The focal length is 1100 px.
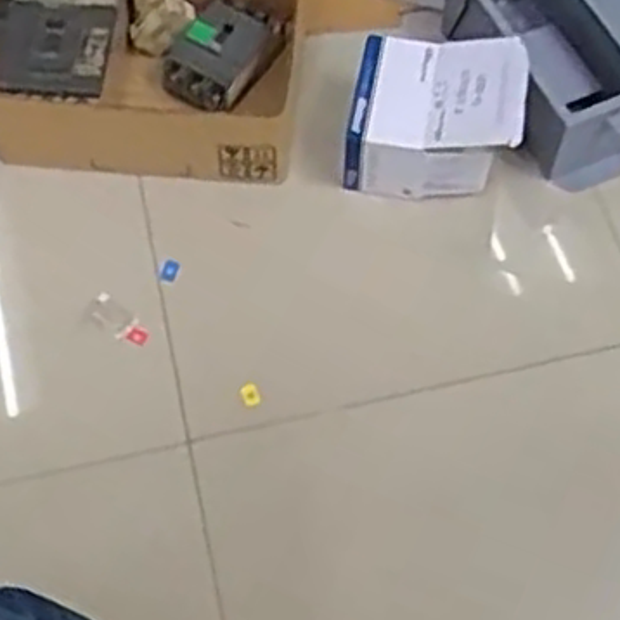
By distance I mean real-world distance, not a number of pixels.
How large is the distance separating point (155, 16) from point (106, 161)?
0.229 metres

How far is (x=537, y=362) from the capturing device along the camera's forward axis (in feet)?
4.469

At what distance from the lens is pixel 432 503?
147.7cm

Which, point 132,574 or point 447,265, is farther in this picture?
point 447,265

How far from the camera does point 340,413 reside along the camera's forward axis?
1.342m

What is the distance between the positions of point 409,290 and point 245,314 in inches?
8.61

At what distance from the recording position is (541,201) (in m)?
1.466

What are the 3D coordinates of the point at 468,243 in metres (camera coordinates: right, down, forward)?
(0.213, -0.090, 1.474)

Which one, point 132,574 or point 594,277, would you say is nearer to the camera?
point 132,574

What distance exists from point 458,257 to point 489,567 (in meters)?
0.423

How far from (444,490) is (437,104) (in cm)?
50.7

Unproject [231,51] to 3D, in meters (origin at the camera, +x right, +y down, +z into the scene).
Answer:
(-0.108, -0.353, 1.484)

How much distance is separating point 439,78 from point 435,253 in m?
0.236

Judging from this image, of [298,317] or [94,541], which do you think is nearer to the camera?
[94,541]

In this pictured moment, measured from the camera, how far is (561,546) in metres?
1.492

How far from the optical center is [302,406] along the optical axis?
1.343m

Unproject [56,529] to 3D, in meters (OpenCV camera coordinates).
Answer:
(-0.279, 0.240, 1.246)

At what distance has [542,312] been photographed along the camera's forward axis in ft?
4.681

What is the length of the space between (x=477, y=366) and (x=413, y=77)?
38.0cm

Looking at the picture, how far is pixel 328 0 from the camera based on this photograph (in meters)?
1.591

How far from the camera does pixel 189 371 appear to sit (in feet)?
4.529
